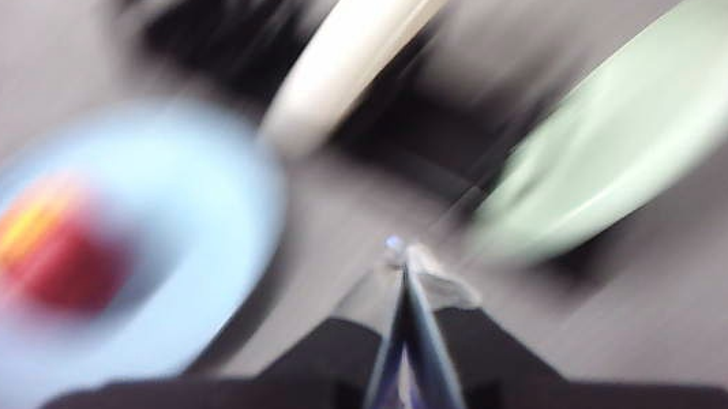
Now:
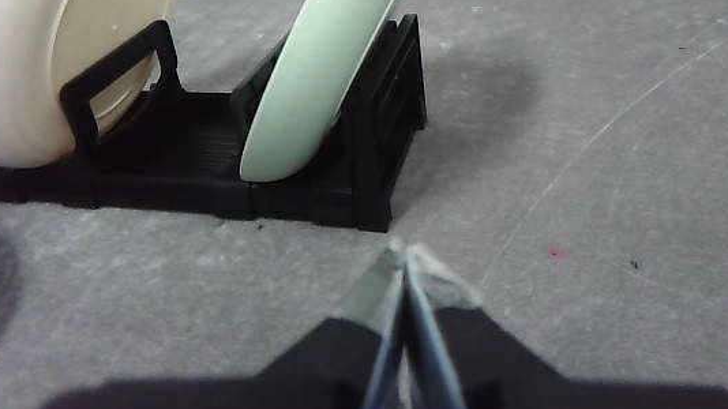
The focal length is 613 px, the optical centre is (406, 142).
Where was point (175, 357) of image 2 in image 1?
hidden
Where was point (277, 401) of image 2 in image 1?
on the gripper
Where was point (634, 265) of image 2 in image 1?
out of view
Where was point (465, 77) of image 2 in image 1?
hidden
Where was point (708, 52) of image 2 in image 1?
out of view
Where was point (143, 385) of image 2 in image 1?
on the gripper
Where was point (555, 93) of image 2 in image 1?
out of view
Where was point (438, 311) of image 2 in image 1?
on the gripper
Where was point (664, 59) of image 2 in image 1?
out of view
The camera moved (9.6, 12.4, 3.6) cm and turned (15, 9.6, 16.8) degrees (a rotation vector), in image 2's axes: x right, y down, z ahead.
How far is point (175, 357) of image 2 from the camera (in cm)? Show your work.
Same point in image 1: hidden, so can't triangulate
Depth by eye ≈ 27.2 cm
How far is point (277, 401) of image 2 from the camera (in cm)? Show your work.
Same point in image 1: it moves with the camera, so can't triangulate
Depth by eye ≈ 5.5 cm
